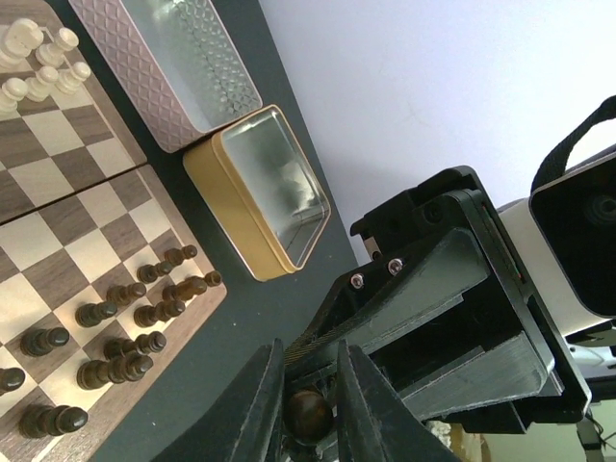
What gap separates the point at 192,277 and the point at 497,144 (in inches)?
24.10

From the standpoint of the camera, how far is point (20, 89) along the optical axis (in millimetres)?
230

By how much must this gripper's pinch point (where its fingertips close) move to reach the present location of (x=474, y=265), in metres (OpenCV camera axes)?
(0.053, -0.023, 0.027)

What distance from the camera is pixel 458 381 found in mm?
110

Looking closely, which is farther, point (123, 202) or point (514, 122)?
point (514, 122)

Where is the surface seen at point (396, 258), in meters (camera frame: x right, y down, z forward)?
(0.032, 0.009, 0.141)

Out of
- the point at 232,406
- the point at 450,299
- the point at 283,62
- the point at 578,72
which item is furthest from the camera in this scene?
the point at 283,62

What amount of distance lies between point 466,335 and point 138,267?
248 millimetres

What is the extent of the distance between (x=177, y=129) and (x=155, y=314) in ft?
0.635

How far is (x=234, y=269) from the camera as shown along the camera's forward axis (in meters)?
0.433

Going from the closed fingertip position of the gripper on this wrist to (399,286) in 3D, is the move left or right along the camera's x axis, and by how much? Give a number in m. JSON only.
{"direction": "right", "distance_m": 0.026}

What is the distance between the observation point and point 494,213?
0.140 metres

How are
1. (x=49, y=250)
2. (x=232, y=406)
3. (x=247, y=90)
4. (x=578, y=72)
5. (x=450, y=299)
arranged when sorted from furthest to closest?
(x=578, y=72) > (x=247, y=90) > (x=49, y=250) > (x=450, y=299) > (x=232, y=406)

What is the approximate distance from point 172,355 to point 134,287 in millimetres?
74

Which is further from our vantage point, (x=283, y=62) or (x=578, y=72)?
(x=283, y=62)

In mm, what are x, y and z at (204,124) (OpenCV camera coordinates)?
(-130, -135, 467)

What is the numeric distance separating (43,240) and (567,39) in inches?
30.99

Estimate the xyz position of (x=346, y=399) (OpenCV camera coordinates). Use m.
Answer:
(0.007, 0.032, 0.071)

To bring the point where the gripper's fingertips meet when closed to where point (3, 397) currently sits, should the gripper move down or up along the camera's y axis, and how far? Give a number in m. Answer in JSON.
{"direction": "down", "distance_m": 0.054}

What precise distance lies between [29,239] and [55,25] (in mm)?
182

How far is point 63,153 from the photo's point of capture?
0.268m

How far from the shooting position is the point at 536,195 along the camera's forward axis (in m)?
0.113

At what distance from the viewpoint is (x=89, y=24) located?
348 mm

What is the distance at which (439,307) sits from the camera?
0.114 meters

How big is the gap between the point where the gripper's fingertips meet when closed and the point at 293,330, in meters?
0.416

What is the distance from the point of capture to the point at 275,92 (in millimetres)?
687

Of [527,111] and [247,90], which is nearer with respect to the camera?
[247,90]
